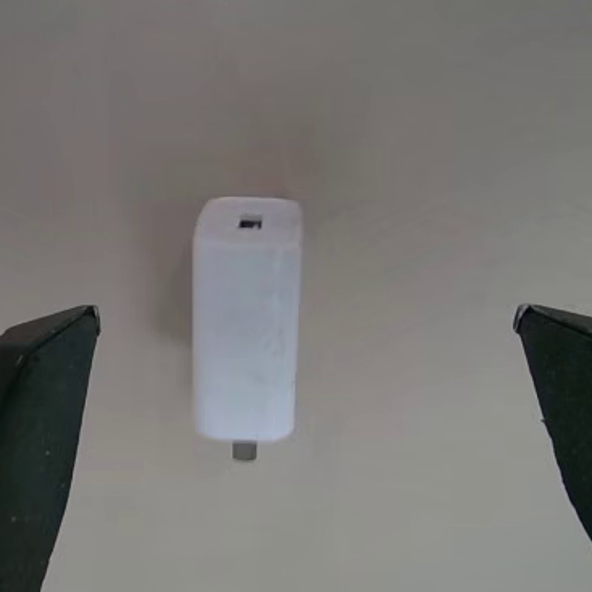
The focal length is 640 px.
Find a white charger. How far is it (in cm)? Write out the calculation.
Pixel: (249, 236)
Endpoints: (194, 326), (298, 329)
Size in pixels = sqrt((298 - 194)^2 + (329 - 326)^2) = 104 px
Real size: about 2.2 cm
Distance from the camera = focal length * real size / size in pixels = 640 * 2.2 / 104 = 13.5 cm
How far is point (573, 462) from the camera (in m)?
0.086
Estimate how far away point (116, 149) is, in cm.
15.1
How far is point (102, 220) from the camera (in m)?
0.158
